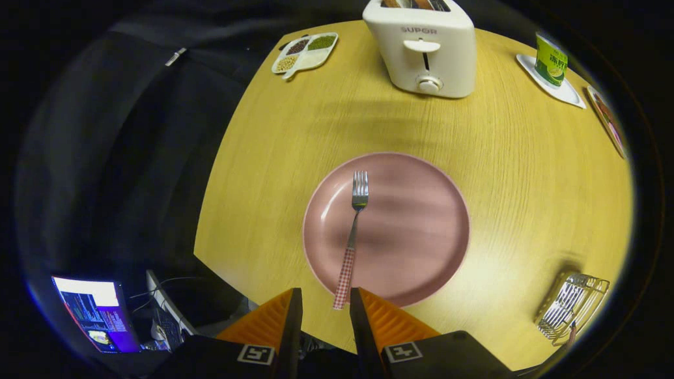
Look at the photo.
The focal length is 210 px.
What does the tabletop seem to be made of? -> light wood
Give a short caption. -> Gripper near a fork on a pink plate
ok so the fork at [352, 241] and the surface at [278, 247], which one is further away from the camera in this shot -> Of the fork at [352, 241] and the surface at [278, 247], the one farther from the camera is the surface at [278, 247].
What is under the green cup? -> a white dish
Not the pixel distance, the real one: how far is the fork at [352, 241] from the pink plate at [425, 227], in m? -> Measured point to point, the fork at [352, 241] and the pink plate at [425, 227] are 0.097 metres apart.
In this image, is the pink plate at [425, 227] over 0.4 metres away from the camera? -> no
